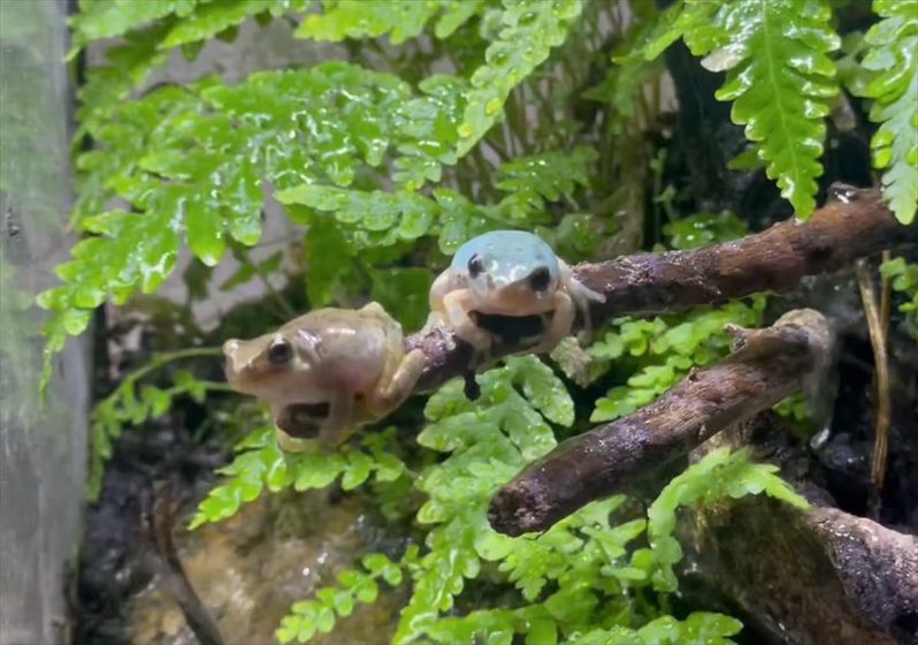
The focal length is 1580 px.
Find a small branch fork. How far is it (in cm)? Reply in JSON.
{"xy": [665, 424], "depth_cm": 32.0}
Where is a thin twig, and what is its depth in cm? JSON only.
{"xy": [879, 373], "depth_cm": 40.4}
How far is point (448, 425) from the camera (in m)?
0.397
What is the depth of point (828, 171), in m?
0.415
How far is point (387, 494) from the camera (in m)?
0.476
